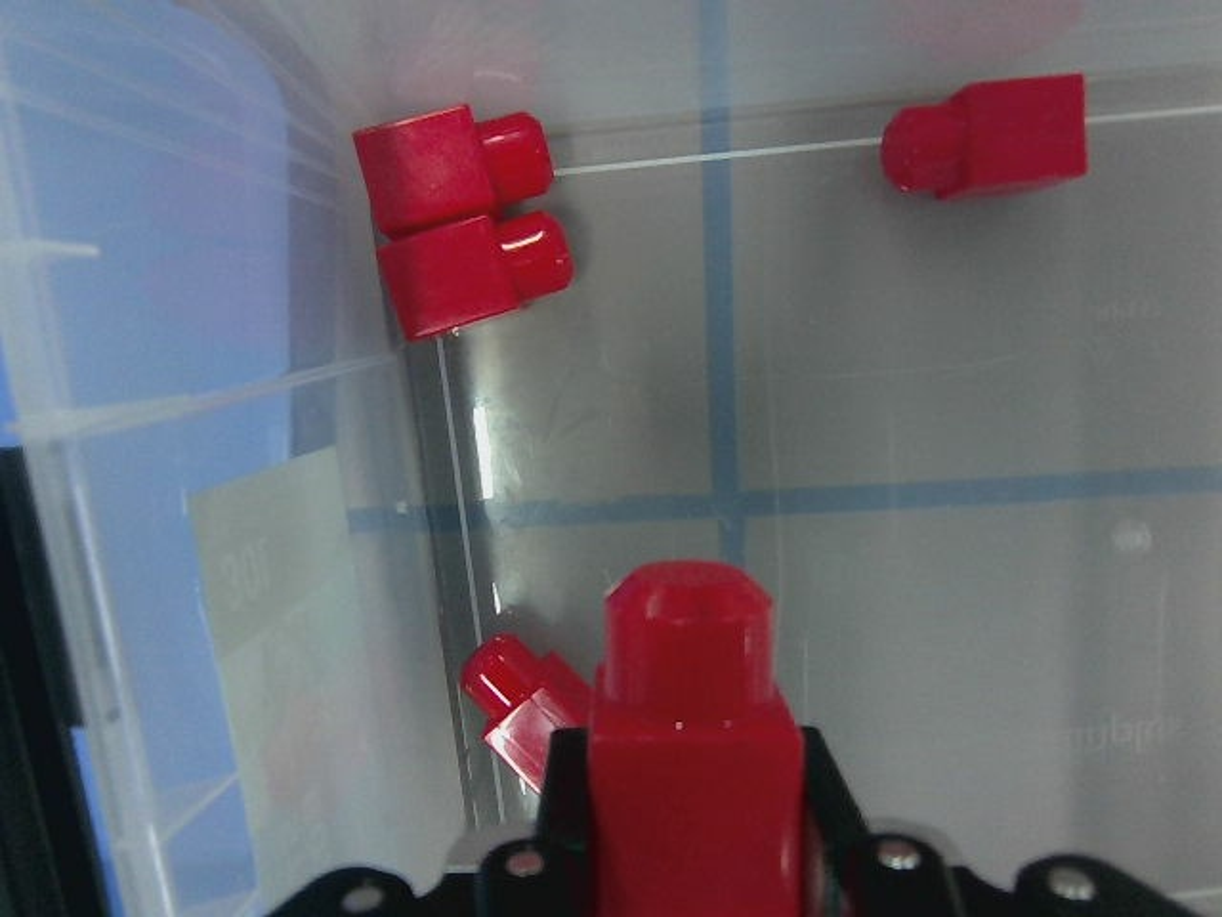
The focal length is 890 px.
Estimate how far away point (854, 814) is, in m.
0.122
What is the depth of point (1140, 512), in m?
0.329
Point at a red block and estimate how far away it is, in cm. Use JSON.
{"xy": [1007, 134], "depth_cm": 27.4}
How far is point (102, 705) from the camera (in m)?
0.160
